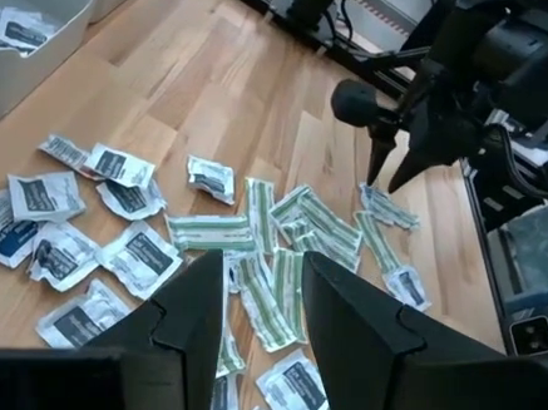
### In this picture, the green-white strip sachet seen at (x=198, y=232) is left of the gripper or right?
left

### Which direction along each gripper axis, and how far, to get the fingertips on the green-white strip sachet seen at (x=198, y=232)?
3.9 centimeters to the left, 9.1 centimeters down and 23.5 centimeters forward

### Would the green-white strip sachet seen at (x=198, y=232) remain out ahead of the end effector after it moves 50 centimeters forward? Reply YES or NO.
NO

